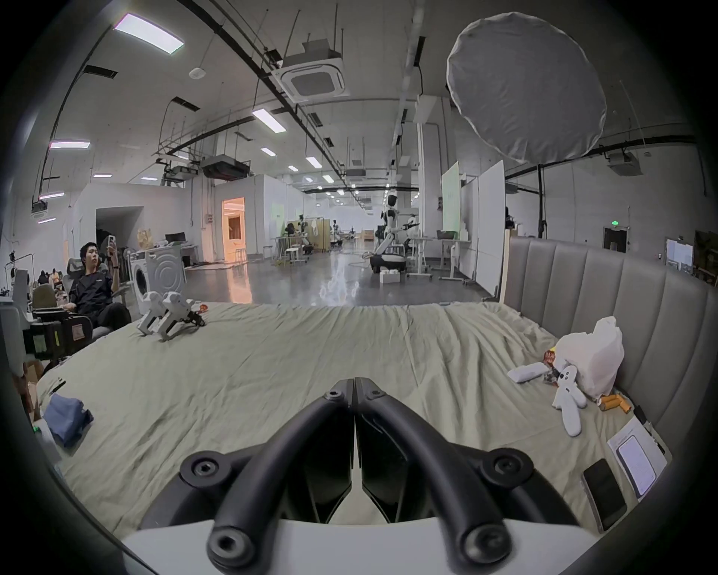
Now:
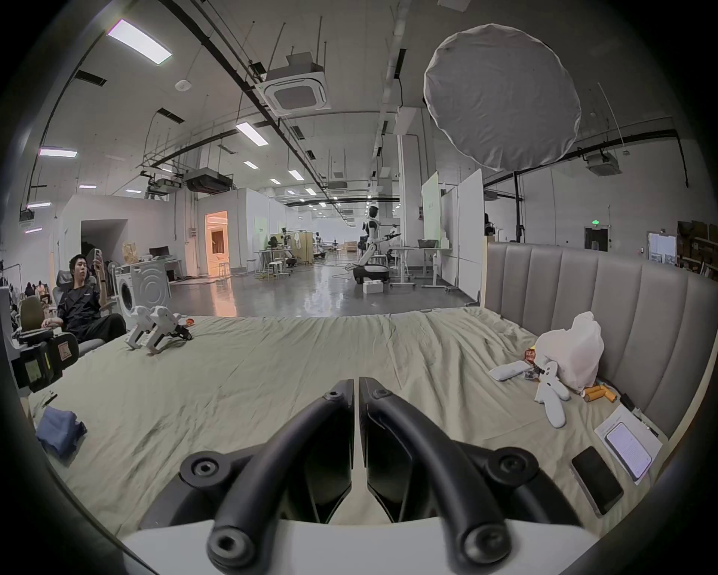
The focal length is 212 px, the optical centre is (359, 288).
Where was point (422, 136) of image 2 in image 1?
[442, 125]
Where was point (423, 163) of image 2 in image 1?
[443, 153]
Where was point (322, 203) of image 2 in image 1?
[340, 191]
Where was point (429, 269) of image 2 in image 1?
[446, 261]
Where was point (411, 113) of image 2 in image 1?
[431, 101]
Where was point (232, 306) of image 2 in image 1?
[248, 292]
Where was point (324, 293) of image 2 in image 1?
[340, 281]
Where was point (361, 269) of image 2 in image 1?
[378, 258]
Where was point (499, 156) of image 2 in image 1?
[523, 148]
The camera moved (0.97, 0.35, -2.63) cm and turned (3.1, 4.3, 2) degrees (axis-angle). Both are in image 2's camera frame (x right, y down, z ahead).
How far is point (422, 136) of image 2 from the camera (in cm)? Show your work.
Match in image 1: (442, 125)
Lens distortion: too large to triangulate
Estimated depth ≈ 493.2 cm
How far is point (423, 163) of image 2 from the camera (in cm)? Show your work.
Match in image 1: (443, 153)
Lens distortion: too large to triangulate
Estimated depth ≈ 512.8 cm
